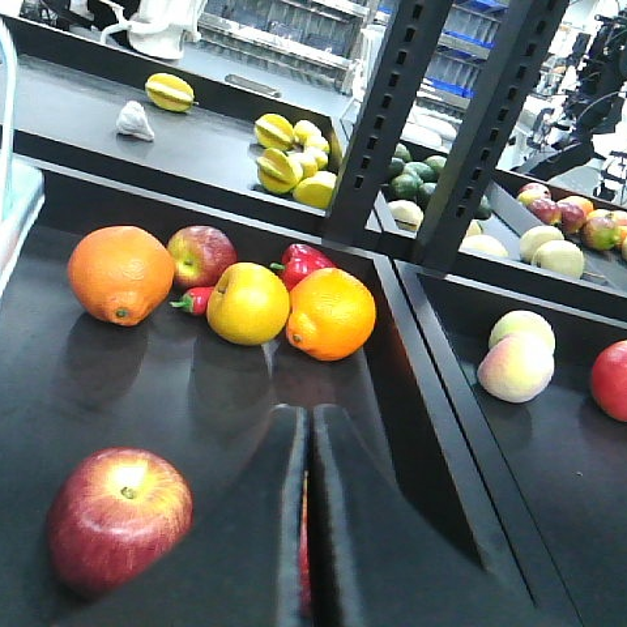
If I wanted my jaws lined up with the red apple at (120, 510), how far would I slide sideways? 3.9 inches to the left, more or less.
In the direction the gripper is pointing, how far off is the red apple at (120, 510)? About 7.1 inches.
